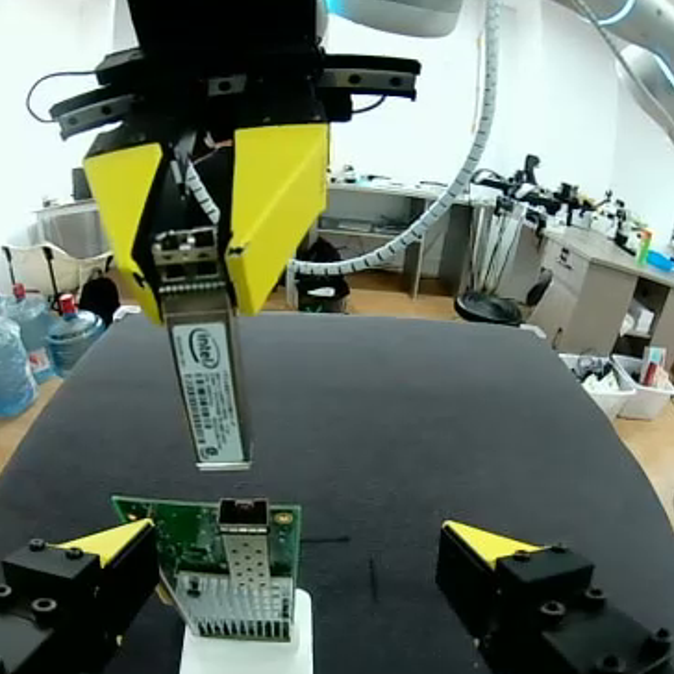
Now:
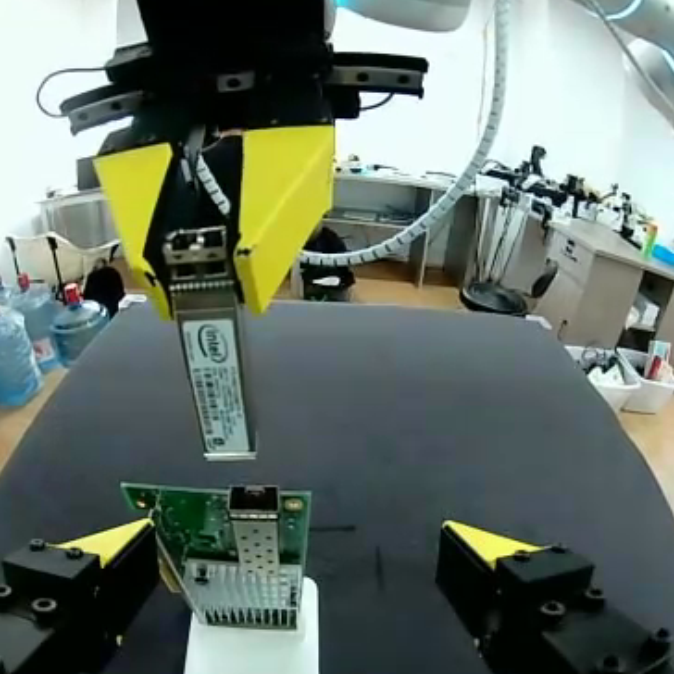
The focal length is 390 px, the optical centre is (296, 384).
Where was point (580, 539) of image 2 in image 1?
[579, 542]
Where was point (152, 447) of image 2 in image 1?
[146, 457]
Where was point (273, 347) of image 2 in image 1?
[267, 355]
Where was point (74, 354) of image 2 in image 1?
[69, 364]
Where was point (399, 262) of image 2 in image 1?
[393, 272]
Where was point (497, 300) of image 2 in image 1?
[491, 310]
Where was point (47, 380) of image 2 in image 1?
[42, 390]
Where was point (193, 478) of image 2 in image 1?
[185, 490]
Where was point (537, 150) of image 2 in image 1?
[531, 159]
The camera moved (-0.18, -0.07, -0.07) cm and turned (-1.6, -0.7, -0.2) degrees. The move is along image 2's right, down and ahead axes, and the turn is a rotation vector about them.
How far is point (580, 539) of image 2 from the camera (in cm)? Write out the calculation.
In image 1: (579, 542)
Lens distortion: too large to triangulate
Estimated depth ≈ 24.9 cm
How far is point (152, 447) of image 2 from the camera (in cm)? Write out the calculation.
In image 1: (146, 457)
Lens distortion: too large to triangulate
Estimated depth ≈ 33.5 cm
